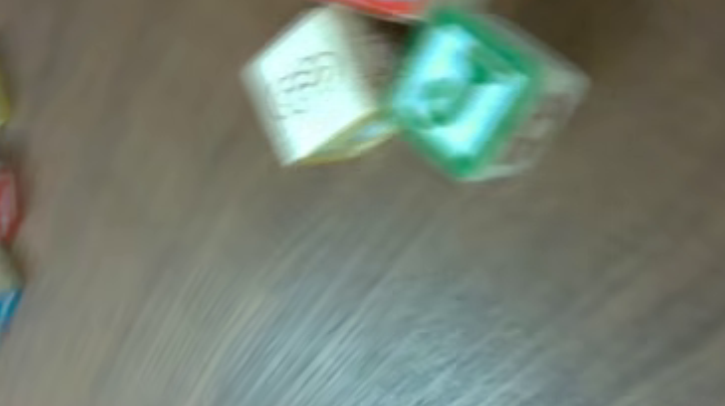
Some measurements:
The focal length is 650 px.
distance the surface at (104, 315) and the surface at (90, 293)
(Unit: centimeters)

Around 1.2 centimeters

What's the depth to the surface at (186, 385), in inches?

Around 10.3 inches

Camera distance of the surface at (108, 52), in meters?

Around 0.262 meters

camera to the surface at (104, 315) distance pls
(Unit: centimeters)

Around 28.9 centimeters

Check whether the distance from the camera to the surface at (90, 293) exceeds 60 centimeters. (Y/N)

N

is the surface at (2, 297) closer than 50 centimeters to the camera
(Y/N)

Y

